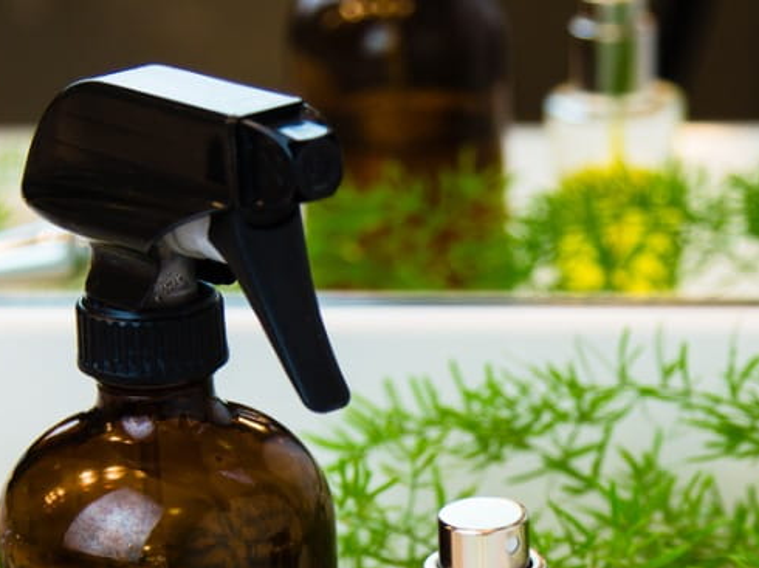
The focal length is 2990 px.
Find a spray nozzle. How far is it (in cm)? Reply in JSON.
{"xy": [188, 218], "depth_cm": 59.3}
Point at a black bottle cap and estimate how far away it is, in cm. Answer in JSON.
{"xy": [151, 341], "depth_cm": 61.7}
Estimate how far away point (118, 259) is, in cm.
61.0
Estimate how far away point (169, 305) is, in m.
0.617
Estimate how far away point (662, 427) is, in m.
0.834
